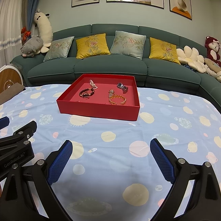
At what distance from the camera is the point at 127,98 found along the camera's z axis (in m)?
0.389

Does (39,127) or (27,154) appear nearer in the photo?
(27,154)

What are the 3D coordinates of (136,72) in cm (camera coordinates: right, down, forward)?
(24.0, -35.1, 89.8)

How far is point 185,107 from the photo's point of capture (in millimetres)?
347

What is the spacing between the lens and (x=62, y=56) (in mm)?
1158

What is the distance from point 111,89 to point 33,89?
433 mm

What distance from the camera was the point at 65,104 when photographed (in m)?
0.287

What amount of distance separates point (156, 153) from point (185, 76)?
112.7 centimetres

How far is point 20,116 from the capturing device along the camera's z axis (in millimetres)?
295

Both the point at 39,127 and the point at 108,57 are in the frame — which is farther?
the point at 108,57

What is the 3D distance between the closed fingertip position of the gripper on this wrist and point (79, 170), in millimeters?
114

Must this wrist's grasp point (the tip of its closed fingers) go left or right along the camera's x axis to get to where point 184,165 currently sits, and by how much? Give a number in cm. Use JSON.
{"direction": "right", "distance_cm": 5.7}

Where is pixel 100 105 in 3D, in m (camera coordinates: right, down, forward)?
(-0.027, -0.014, 0.272)

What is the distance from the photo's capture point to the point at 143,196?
0.133 meters

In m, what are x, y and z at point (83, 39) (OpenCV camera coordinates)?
(-0.371, -0.972, 1.161)

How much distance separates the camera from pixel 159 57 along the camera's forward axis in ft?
3.541

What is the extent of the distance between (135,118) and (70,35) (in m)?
1.733

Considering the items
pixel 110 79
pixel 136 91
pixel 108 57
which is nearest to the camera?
pixel 136 91

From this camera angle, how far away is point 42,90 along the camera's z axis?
1.478ft

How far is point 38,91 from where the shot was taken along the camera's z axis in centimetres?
44.1

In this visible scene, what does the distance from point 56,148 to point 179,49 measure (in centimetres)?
174.9

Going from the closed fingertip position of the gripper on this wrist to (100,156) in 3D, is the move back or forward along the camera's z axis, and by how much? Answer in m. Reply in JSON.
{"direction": "forward", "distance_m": 0.076}

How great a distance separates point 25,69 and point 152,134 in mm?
1530

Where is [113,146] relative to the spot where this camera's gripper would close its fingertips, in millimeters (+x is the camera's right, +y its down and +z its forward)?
(7, 45, 97)

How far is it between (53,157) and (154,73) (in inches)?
39.66

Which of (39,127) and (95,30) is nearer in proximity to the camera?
(39,127)

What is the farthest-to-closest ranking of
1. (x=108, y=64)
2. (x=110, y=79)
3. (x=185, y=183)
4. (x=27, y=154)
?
1. (x=108, y=64)
2. (x=110, y=79)
3. (x=27, y=154)
4. (x=185, y=183)
